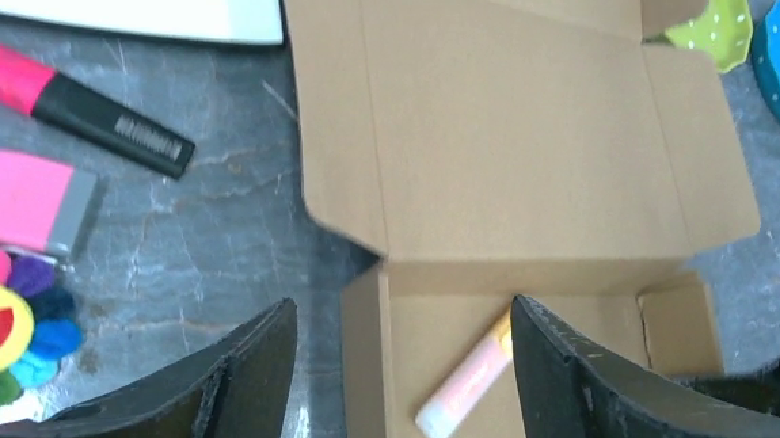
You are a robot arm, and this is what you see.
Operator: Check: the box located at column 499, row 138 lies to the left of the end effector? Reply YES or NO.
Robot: NO
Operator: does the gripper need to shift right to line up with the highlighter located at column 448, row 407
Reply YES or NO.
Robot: YES
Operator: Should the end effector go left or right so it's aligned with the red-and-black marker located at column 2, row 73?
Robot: left
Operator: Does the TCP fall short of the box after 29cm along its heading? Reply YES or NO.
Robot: NO
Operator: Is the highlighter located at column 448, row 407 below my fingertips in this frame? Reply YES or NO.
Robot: YES
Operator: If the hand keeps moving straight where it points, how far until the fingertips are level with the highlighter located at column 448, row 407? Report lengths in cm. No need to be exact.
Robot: about 5cm
